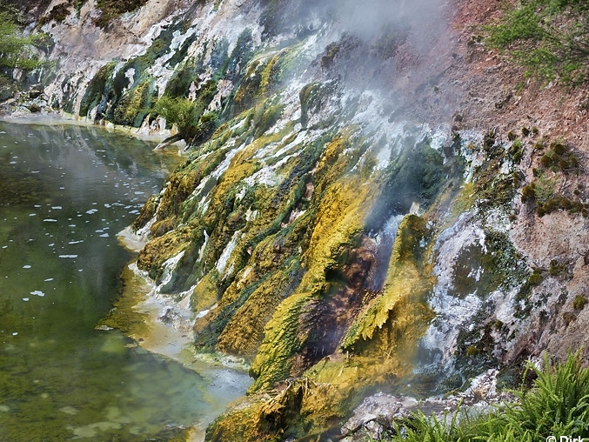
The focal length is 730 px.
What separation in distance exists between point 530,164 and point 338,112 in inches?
215

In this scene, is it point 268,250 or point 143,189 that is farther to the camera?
point 143,189

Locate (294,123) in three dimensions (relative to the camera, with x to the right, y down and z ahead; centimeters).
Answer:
(0, -206, 1527)

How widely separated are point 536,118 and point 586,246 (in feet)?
7.83

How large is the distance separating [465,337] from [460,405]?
1170 millimetres

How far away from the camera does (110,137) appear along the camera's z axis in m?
29.1

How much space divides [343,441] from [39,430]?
386 centimetres

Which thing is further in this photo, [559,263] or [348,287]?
[348,287]

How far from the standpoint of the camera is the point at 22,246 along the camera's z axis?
15624 millimetres

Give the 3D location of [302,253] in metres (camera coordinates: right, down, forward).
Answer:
(0.12, 0.50, 11.26)

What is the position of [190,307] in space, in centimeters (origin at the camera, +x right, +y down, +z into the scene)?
(-183, 153, 1281)

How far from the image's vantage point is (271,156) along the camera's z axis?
1450cm

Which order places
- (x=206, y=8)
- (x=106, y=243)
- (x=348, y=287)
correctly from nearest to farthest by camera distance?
(x=348, y=287), (x=106, y=243), (x=206, y=8)

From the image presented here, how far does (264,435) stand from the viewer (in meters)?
8.19

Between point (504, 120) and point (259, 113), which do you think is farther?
point (259, 113)

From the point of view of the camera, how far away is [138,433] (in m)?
8.95

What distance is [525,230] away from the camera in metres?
8.64

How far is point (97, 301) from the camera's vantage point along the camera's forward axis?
1310 centimetres

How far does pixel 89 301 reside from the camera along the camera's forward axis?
13049 mm

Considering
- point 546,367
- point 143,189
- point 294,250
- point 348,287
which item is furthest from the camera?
point 143,189

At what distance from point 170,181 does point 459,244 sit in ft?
31.9

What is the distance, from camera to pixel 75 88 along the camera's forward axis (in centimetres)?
3398

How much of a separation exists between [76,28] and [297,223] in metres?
27.6
